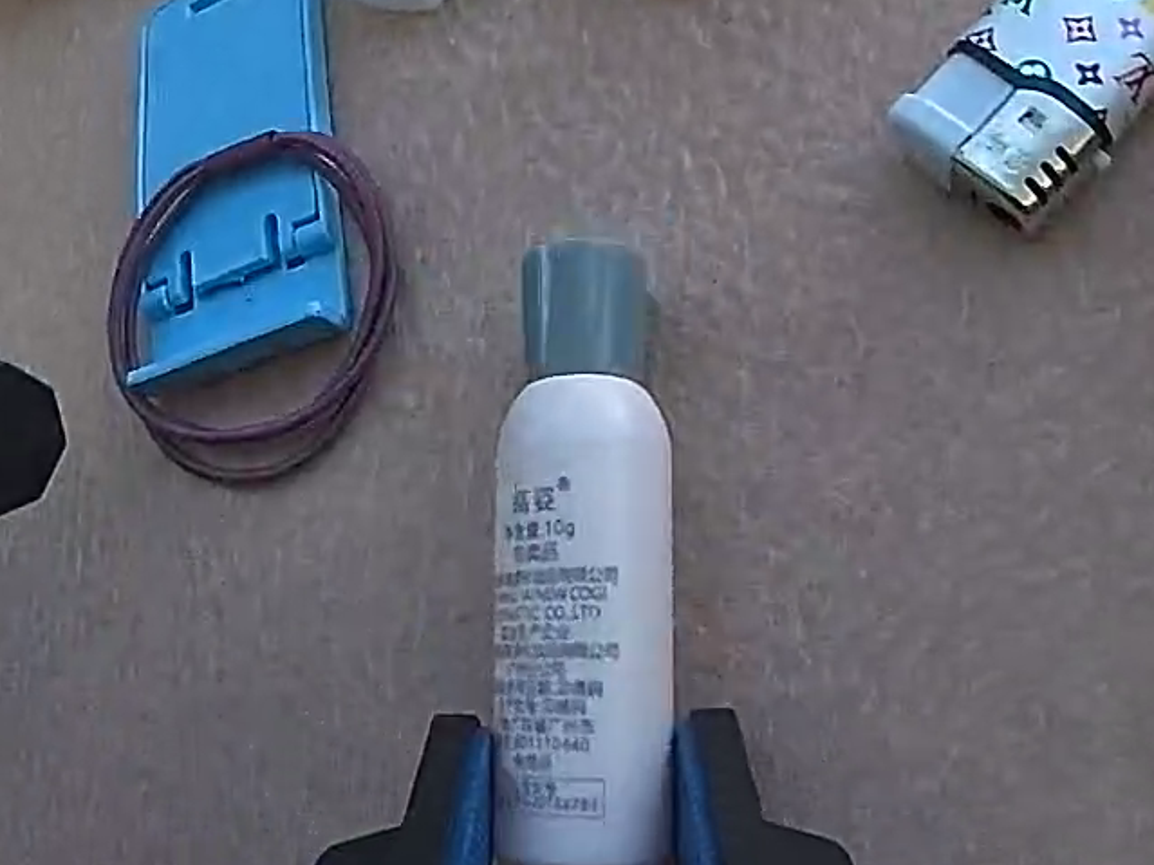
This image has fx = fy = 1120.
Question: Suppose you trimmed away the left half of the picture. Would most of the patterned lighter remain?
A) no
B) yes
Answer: B

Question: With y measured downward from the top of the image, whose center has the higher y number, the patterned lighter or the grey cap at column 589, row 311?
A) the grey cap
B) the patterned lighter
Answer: A

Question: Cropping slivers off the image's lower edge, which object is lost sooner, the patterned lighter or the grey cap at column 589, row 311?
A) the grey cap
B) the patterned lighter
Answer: A

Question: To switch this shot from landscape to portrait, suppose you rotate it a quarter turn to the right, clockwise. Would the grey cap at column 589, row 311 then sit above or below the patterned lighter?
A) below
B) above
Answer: B

